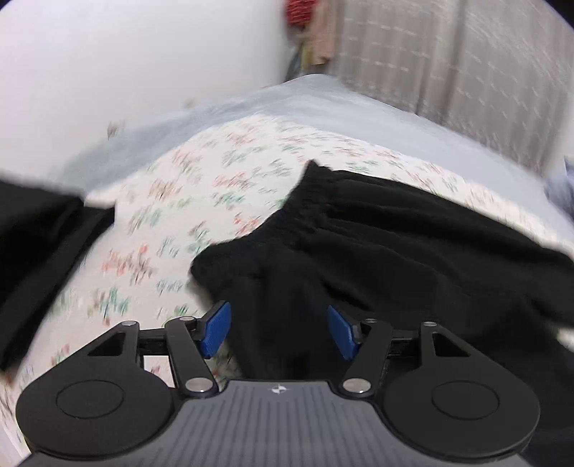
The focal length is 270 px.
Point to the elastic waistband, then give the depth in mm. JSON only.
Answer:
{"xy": [301, 219], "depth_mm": 282}

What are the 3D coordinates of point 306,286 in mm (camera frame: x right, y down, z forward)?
(22, 29, 211)

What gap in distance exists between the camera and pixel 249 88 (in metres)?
1.64

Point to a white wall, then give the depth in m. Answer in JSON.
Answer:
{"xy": [126, 54], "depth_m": 0.785}

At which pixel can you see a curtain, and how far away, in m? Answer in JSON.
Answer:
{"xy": [448, 54], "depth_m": 1.278}

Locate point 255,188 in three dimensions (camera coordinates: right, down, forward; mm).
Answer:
(-33, -87, 370)

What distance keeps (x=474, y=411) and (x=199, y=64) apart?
5.354 ft

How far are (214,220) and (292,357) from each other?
0.630 ft

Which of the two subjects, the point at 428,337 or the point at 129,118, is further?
the point at 129,118

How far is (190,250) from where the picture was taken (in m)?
0.27

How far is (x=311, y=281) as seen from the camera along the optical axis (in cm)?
21.9

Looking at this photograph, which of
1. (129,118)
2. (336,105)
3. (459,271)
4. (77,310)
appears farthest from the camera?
(129,118)

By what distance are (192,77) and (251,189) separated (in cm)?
126.5

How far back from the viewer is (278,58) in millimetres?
1721

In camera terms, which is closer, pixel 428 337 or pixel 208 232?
pixel 428 337

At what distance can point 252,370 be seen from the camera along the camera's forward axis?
160 mm

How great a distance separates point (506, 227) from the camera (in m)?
0.33

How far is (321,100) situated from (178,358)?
39.93 inches

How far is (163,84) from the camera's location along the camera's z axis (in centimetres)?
106.1

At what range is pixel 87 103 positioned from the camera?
2.509 ft
